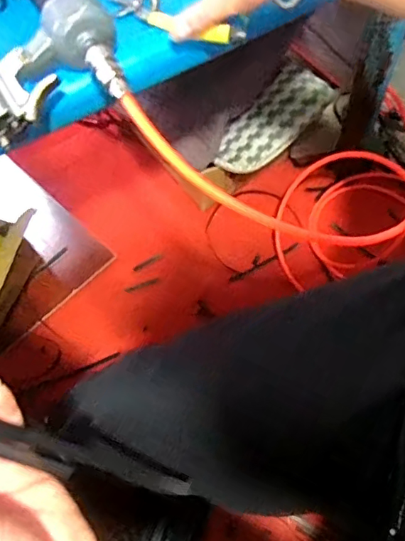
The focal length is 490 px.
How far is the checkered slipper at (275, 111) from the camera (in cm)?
87.1
